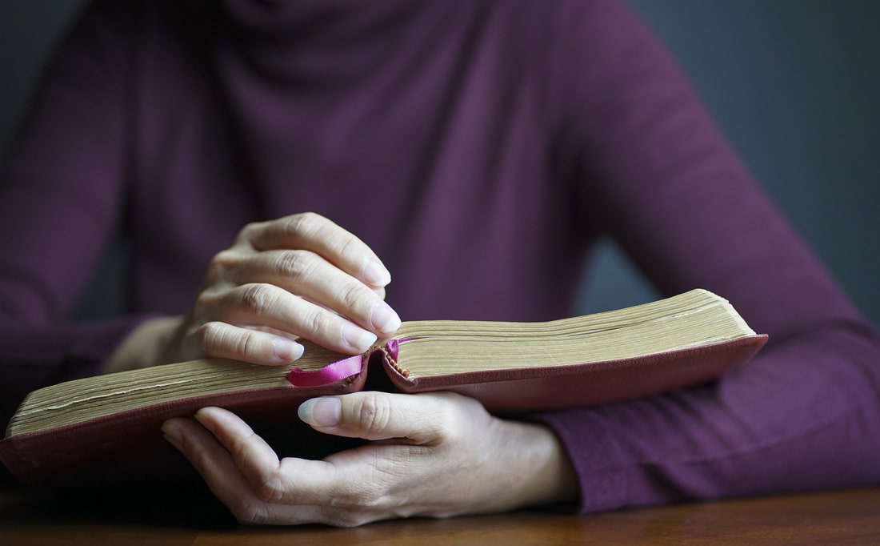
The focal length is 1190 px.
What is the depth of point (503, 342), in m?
0.469
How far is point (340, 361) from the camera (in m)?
0.459
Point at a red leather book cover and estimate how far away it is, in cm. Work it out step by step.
Location: (587, 377)
Opposite edges: (397, 387), (764, 343)
Size in pixels = √((764 - 397)² + (387 - 343)²) = 370 px
Physical size ≈ 15.2 cm
Distance from the camera = focal length × physical size / size in pixels = 1190 × 15.2 / 370 = 48.9 cm
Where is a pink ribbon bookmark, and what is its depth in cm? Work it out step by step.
Location: (326, 372)
Opposite edges: (288, 380), (362, 363)
Size in pixels = √((362 - 288)² + (380 - 363)²) = 76 px
Physical size ≈ 2.9 cm
Distance from the camera = focal length × physical size / size in pixels = 1190 × 2.9 / 76 = 45.4 cm
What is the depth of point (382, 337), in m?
0.474
